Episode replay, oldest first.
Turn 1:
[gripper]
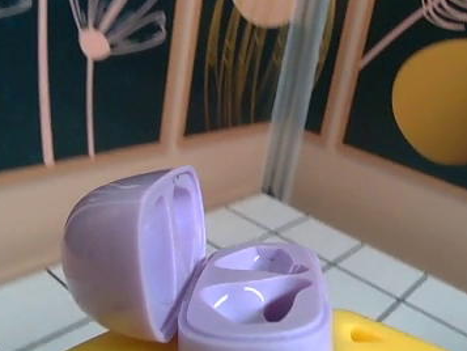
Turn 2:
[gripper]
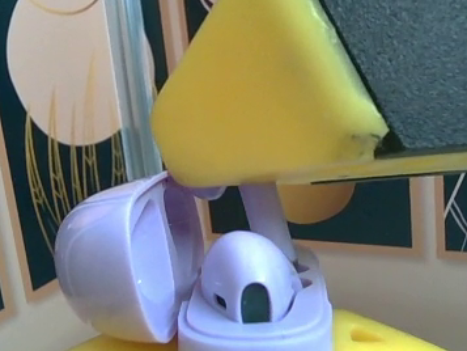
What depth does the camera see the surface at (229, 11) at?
72 mm, roughly.
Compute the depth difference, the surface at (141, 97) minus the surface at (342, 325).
725 mm more distance.
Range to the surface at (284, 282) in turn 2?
I'd say 66 mm.
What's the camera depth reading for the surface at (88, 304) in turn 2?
Its depth is about 71 mm.
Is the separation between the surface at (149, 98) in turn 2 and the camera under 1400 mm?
Yes.
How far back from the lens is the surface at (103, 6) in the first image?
Maybe 560 mm.
